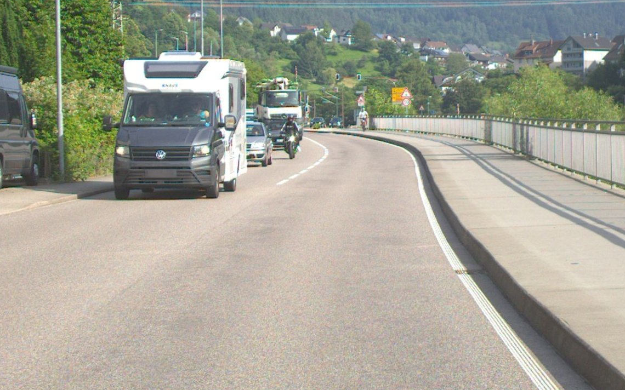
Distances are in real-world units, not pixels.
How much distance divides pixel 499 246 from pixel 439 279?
2.04 meters

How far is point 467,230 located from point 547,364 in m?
13.9

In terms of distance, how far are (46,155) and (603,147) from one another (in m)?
11.7

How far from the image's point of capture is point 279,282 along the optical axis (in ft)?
58.6

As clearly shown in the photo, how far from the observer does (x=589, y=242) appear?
2040cm

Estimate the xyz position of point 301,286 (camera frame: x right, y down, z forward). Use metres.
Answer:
(-0.11, 0.85, 17.60)

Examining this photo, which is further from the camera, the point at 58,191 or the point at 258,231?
the point at 58,191

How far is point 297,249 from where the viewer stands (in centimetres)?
2223

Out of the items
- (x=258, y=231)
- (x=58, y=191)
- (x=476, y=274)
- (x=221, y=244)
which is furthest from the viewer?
(x=58, y=191)

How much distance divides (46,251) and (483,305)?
23.5 ft

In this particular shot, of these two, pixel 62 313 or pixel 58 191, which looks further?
pixel 58 191

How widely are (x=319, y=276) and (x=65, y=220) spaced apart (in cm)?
1000

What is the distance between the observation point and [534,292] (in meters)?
15.7

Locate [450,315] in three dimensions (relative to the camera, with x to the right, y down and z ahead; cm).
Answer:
(111, 96, 1507)

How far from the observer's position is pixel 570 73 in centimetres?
6133

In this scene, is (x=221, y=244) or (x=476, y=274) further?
(x=221, y=244)

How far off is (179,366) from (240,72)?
1048 inches

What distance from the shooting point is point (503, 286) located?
1782 cm

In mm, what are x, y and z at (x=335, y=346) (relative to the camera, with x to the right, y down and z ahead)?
(160, 1042, 13054)

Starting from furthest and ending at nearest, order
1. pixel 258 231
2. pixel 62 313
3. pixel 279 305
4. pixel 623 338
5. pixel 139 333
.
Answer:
1. pixel 258 231
2. pixel 279 305
3. pixel 62 313
4. pixel 139 333
5. pixel 623 338

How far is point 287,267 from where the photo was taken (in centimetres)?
1961

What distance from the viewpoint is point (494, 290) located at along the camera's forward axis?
56.7 feet

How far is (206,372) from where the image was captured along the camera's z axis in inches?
455
